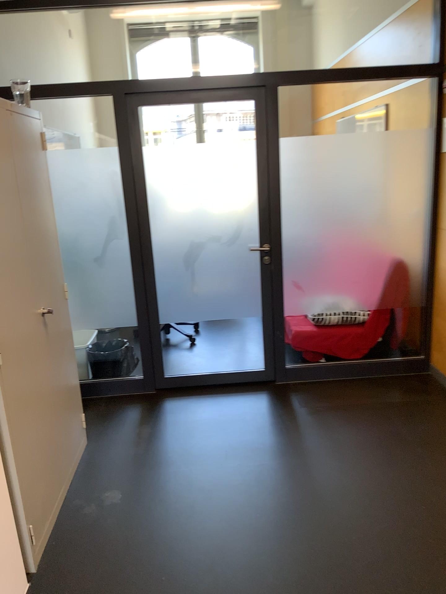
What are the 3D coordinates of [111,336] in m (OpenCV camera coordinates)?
(-0.86, 0.36, 3.84)

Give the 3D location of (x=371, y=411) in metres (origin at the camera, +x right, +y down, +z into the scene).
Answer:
(0.96, 0.77, 3.16)

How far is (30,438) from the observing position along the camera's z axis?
207cm

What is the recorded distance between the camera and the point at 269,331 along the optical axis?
3.59 metres

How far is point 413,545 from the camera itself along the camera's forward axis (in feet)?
6.72

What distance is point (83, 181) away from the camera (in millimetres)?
3293

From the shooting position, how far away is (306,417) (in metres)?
3.13

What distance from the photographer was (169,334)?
3.60 m

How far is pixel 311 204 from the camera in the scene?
3398 millimetres

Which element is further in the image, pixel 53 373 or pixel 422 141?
pixel 422 141

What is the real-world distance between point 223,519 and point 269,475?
1.32 ft

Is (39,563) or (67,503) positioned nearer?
(39,563)

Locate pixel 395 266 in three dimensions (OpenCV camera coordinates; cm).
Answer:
(125, -17, 356)

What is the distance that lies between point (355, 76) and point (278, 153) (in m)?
0.68

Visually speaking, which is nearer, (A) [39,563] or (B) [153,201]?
(A) [39,563]

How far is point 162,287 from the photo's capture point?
3.52m

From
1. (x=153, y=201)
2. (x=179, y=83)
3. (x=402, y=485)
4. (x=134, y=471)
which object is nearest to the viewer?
(x=402, y=485)

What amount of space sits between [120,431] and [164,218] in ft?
4.72

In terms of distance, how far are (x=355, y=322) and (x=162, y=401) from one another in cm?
153

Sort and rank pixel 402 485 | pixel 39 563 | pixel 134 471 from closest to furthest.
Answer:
pixel 39 563 < pixel 402 485 < pixel 134 471

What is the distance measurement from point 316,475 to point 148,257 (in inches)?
69.4

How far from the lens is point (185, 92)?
3.16 metres

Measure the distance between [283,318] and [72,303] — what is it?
1.51 metres
